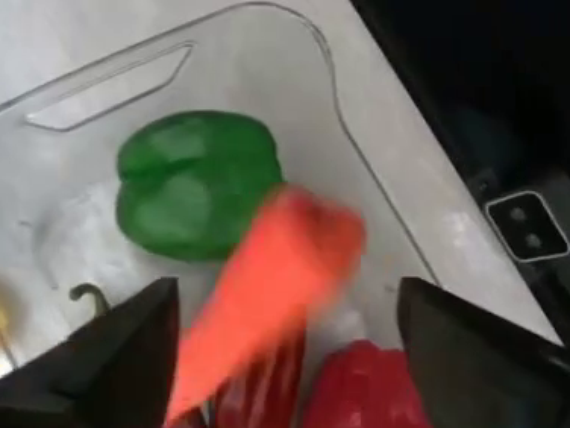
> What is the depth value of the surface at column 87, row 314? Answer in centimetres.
25.4 cm
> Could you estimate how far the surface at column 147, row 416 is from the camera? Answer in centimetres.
8.0 cm
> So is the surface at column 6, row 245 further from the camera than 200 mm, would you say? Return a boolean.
True
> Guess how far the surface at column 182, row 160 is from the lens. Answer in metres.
0.221 m
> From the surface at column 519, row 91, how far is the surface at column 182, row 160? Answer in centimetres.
24.6 cm
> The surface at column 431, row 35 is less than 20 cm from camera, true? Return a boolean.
False
